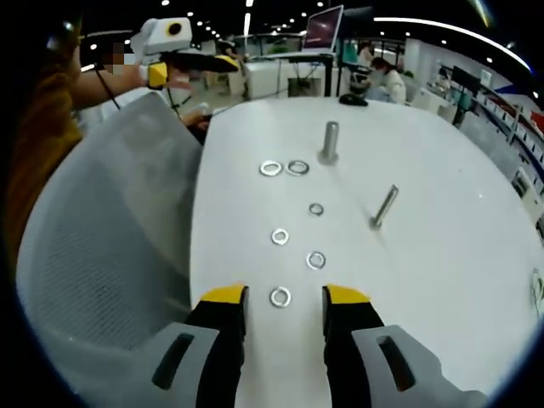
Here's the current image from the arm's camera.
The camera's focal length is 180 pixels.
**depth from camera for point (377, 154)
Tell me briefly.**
It's roughly 292 mm from the lens.

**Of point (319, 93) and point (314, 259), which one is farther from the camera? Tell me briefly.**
Looks like point (319, 93).

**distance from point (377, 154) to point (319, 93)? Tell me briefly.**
2182 mm

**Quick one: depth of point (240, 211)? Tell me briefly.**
That's 213 mm.

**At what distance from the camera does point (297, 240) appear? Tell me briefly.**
Its depth is about 184 mm.

